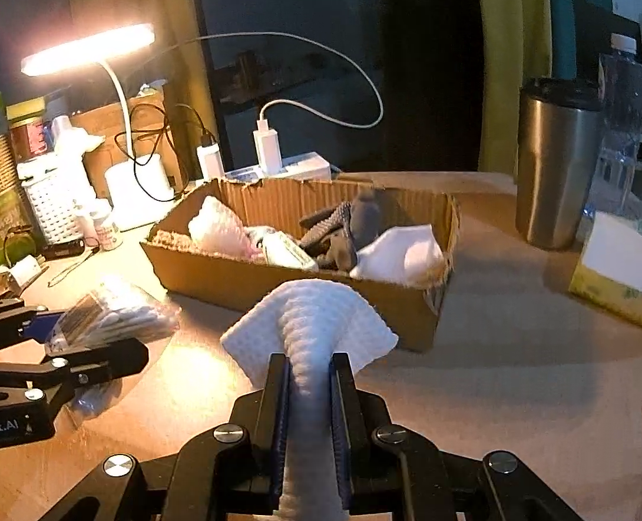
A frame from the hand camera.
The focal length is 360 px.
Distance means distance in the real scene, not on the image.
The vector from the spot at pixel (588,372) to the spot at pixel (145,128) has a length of 61.4 cm.
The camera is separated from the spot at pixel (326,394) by 11.0 cm.
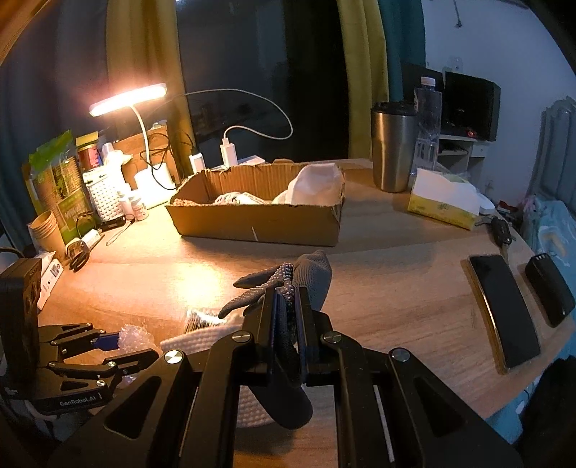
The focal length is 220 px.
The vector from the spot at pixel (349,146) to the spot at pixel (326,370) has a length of 100.8 cm.
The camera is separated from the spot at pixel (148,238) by 35.7 cm.
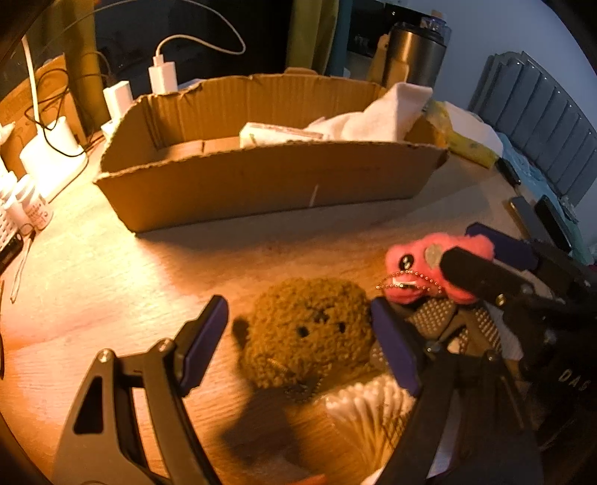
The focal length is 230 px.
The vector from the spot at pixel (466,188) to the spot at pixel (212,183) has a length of 28.6 cm.
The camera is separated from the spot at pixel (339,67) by 77.5 cm.
